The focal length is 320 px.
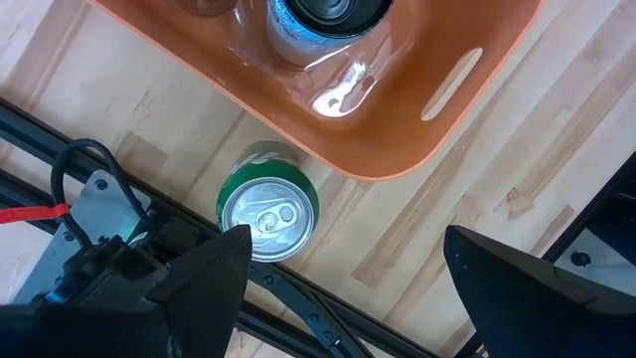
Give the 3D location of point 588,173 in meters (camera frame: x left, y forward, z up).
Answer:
(-0.304, 0.361, 0.010)

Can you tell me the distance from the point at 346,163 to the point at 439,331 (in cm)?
29.2

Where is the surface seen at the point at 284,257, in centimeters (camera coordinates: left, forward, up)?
(2.2, 19.8, -4.6)

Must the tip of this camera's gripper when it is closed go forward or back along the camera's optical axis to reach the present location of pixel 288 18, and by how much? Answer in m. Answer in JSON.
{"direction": "forward", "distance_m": 0.024}

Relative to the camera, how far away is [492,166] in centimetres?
34.0

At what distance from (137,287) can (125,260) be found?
13.3cm

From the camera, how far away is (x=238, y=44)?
0.270 meters

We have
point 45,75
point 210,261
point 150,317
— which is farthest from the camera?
point 45,75

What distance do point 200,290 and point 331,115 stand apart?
244mm

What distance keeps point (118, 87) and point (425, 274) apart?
1.165ft

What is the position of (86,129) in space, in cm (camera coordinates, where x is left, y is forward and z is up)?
(20.0, 27.2, 4.5)

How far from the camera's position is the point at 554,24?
0.311 meters

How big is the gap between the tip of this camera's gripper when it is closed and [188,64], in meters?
0.123

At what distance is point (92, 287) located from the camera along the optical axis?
154 millimetres

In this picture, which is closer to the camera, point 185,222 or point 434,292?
point 185,222

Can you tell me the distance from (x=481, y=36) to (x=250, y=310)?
0.311 meters

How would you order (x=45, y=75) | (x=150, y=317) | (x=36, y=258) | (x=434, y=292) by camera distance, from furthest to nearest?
(x=434, y=292) → (x=36, y=258) → (x=45, y=75) → (x=150, y=317)

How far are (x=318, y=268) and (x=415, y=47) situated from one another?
0.236m

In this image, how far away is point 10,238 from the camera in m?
0.283

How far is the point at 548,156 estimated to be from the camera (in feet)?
1.140

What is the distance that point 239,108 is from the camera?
0.941ft

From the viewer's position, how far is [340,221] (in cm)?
32.9

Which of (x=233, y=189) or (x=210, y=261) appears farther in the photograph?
(x=233, y=189)

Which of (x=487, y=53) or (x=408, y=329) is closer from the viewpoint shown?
(x=487, y=53)

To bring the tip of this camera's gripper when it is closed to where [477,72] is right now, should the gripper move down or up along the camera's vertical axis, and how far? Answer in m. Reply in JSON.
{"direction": "up", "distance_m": 0.088}

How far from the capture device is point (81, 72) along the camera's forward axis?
26.0 cm

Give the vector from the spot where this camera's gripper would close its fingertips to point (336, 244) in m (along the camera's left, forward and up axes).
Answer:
(-0.006, 0.226, -0.045)
